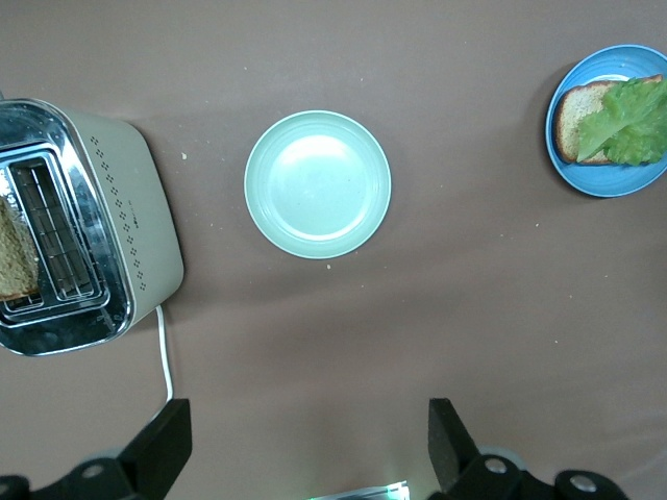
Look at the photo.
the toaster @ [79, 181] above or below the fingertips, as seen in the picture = above
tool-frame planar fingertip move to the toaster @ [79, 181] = left 23.6 centimetres; up 11.2 centimetres
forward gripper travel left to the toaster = 22.9 centimetres
